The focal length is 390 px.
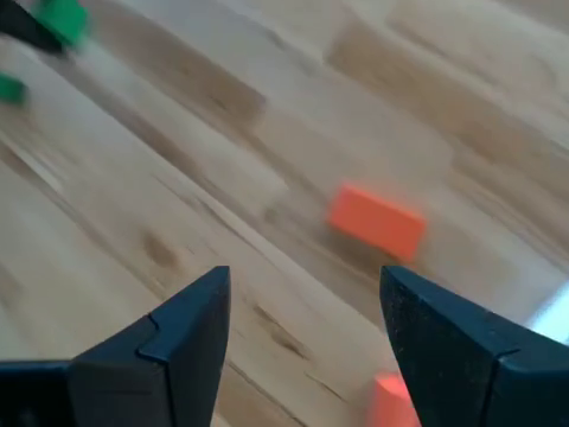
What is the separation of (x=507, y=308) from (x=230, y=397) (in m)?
0.206

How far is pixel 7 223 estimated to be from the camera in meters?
0.360

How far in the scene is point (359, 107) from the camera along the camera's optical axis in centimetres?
28.0

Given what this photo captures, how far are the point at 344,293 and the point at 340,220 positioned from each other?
0.178 feet

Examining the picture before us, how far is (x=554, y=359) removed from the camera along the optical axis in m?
0.059

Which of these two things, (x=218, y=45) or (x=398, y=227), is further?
(x=218, y=45)

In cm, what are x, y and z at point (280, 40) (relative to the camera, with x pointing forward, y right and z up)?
(29.8, -0.3, 13.3)

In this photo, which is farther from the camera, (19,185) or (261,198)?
(19,185)

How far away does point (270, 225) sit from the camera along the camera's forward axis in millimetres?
293

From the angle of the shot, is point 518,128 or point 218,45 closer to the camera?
point 518,128

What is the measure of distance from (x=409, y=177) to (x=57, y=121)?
313mm

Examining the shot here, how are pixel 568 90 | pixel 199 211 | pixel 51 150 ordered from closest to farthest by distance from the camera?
pixel 568 90 < pixel 199 211 < pixel 51 150

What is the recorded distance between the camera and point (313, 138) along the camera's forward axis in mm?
287

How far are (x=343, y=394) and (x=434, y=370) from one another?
0.714ft

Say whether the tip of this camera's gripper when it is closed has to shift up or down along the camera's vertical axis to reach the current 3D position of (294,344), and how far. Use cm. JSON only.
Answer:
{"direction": "down", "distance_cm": 7.7}

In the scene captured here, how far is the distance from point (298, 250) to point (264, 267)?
0.029m

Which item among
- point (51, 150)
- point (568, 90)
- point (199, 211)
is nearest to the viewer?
point (568, 90)

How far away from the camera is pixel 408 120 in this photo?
271 mm

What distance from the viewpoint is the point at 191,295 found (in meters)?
0.083

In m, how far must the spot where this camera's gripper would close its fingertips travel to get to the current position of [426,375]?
0.039

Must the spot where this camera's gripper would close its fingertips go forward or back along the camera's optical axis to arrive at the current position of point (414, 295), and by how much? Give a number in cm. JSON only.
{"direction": "back", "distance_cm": 2.4}

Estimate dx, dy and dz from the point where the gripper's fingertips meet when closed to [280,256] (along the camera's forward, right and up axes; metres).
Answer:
(0.180, -0.011, -0.013)

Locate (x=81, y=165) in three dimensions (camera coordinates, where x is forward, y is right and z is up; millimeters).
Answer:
(340, -183, 43)

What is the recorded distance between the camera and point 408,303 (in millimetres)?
88

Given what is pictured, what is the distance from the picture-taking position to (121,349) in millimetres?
61

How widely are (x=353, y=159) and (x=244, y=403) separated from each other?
20.0cm

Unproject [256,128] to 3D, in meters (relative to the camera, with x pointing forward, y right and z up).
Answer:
(0.299, -0.022, 0.066)
